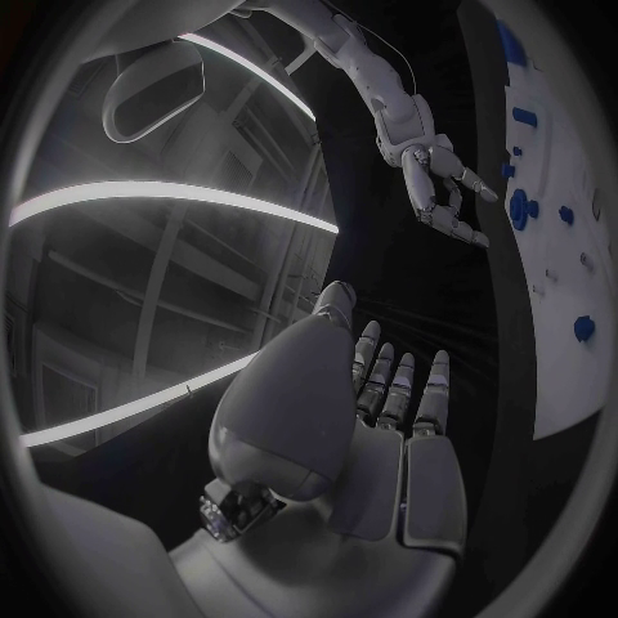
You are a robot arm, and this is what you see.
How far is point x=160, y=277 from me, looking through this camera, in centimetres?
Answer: Approximately 159.6 cm.
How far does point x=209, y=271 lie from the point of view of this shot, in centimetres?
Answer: Approximately 204.5 cm.
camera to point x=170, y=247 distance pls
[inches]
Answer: Approximately 64.2 in.
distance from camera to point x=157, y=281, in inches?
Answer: Approximately 62.2 in.
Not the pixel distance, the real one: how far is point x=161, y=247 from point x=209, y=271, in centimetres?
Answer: Approximately 67.4 cm.
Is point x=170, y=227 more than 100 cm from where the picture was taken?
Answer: Yes.
